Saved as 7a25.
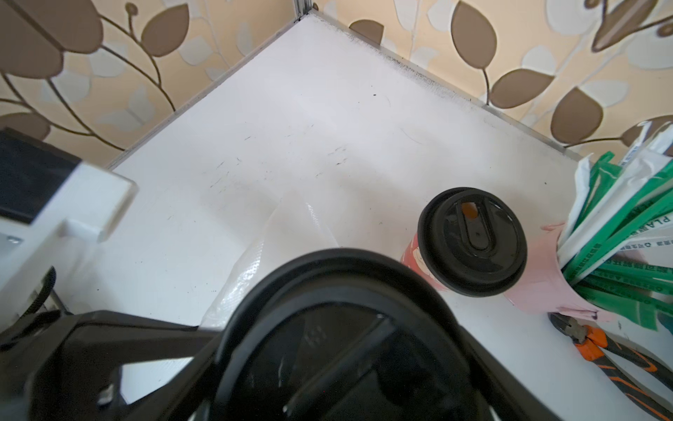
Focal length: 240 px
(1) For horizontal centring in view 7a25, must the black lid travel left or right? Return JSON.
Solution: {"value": "left"}
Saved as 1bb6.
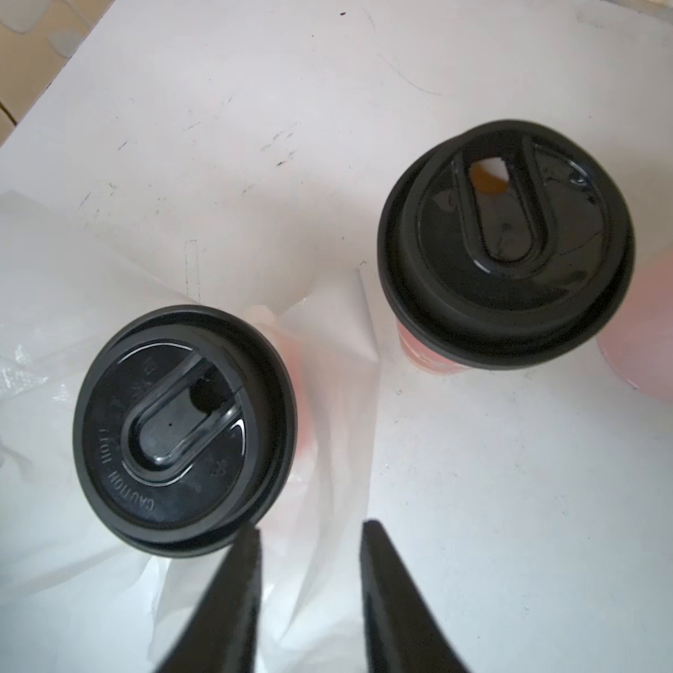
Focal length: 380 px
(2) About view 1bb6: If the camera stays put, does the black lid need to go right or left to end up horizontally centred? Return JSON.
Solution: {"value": "right"}
